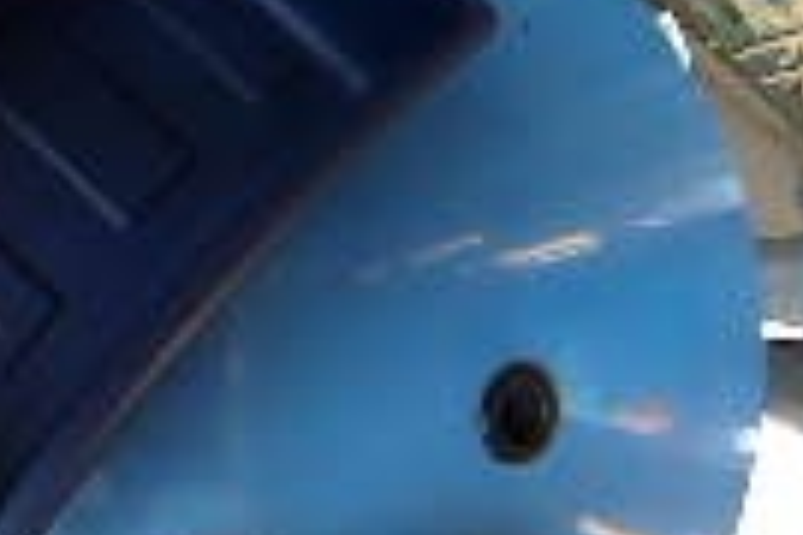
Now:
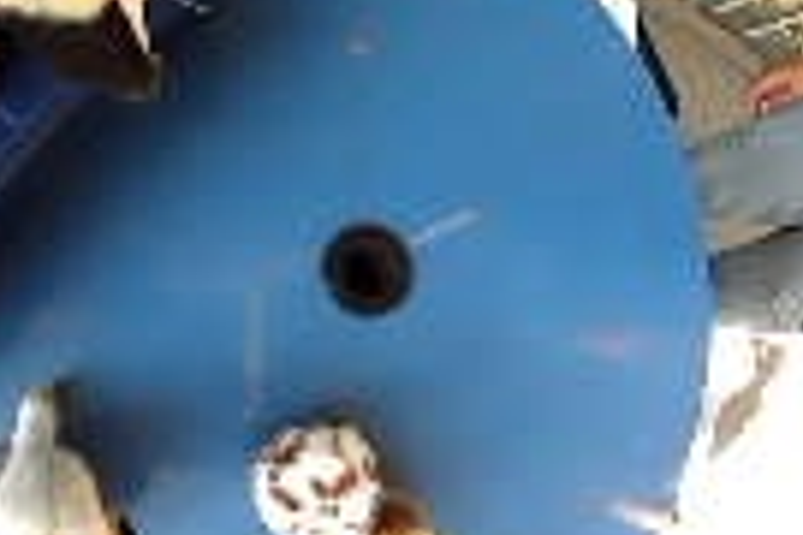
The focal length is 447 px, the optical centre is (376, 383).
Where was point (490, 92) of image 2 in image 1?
[621, 201]
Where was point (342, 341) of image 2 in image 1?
[491, 487]
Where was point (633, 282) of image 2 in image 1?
[712, 391]
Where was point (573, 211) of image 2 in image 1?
[677, 327]
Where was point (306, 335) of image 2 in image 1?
[456, 490]
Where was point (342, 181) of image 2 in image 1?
[498, 311]
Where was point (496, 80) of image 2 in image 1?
[625, 187]
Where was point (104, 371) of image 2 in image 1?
out of view
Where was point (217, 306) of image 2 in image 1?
[370, 466]
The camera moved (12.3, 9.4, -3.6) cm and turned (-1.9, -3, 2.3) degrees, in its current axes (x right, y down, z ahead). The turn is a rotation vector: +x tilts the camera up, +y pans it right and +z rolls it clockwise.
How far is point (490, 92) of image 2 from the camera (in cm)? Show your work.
Same point in image 1: (621, 201)
Lens distortion: too large to triangulate
Estimated depth: about 37.3 cm
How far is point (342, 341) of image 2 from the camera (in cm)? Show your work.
Same point in image 1: (491, 487)
Lens distortion: small
Corrected for the turn = (491, 487) rotated by (1.9, 3, -2.3) degrees = (519, 468)
Shift in x = 519 - 342 = 177 px
Pixels from centre = 519 - 376 = 143 px
Depth = (focal length * move right - pixels from centre * move ahead) / shift = (447 * 12.3 - 143 * (-3.6)) / 177 = (5498.1 - (-514.8)) / 177 = 6012.9 / 177 = 34.0 cm
